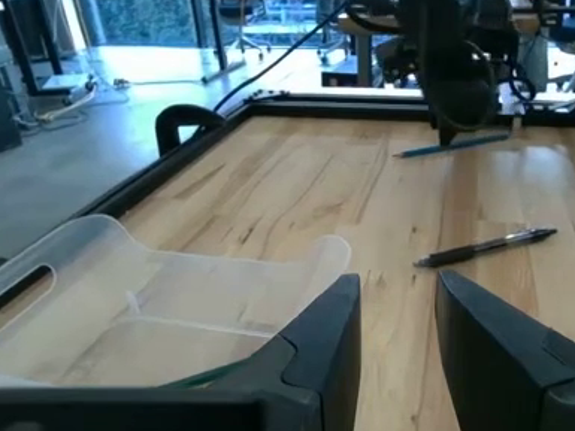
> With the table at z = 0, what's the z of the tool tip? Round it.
17 cm
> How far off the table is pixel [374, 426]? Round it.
0 cm
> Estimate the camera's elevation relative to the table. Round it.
24 cm
